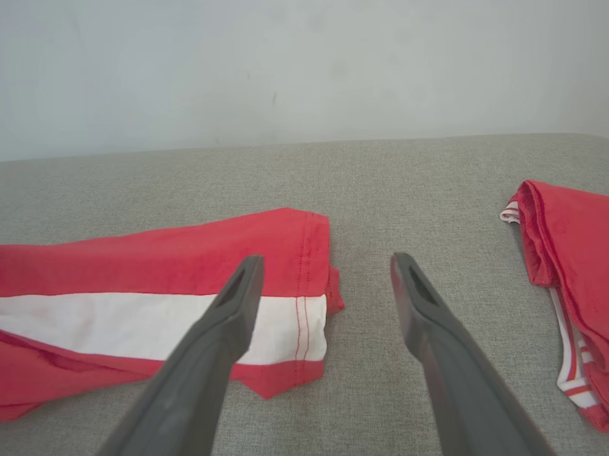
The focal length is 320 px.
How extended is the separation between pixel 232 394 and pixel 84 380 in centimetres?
9.6

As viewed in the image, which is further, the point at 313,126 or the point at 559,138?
the point at 313,126

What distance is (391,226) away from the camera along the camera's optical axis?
26.9cm

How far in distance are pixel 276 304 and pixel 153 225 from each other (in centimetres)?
17.0

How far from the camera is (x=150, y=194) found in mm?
348

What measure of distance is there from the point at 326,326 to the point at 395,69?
0.420m

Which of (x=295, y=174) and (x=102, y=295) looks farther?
(x=295, y=174)

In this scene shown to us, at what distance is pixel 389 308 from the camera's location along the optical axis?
0.213 metres

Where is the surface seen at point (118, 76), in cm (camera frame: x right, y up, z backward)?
(-29.0, 23.7, -54.4)

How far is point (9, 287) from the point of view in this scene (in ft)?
0.846

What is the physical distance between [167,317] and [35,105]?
593mm

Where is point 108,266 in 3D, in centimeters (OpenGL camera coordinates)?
(-14.2, -2.8, -24.4)

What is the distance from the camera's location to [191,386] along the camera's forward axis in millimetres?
65

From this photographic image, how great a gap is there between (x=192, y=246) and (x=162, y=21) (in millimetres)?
406

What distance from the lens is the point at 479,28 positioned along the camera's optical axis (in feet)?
1.405

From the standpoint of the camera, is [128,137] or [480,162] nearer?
[480,162]

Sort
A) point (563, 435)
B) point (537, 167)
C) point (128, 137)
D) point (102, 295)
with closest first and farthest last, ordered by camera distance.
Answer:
1. point (563, 435)
2. point (102, 295)
3. point (537, 167)
4. point (128, 137)

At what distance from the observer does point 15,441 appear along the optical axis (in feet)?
0.630

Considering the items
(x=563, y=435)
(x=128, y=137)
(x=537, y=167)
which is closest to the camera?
(x=563, y=435)

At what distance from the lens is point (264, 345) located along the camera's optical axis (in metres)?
0.188

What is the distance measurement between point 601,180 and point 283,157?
33.7 cm

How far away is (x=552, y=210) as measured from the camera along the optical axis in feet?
0.712

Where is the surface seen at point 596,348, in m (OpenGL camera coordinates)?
(0.163, -0.067, -0.154)
